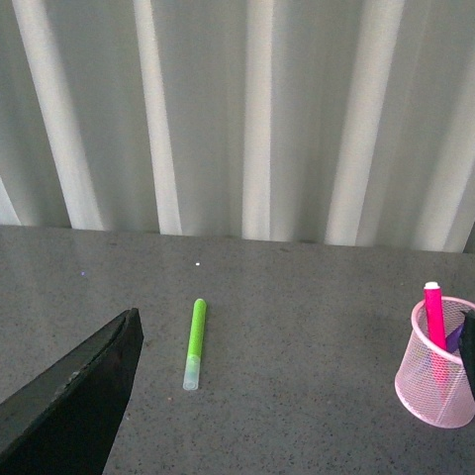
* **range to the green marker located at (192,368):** 425 mm
